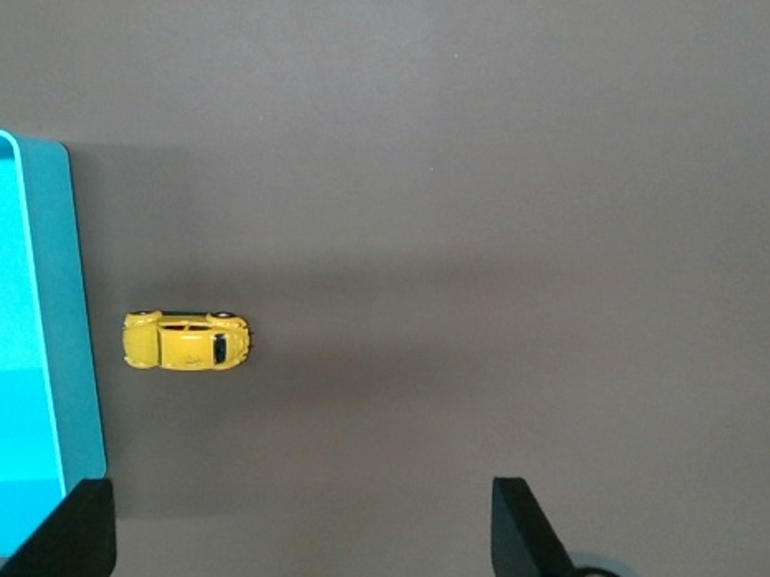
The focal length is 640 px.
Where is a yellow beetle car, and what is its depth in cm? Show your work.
Position in the image: (169, 339)
Endpoints: (124, 340), (250, 343)
Span in pixels = √((250 - 124)² + (343 - 340)²) = 126 px
Real span ≈ 10.4 cm
Distance from the camera = focal length · real span / span in pixels = 640 · 10.4 / 126 = 52.8 cm
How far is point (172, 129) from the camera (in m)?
0.52
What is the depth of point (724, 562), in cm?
60.3
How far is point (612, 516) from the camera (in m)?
0.59
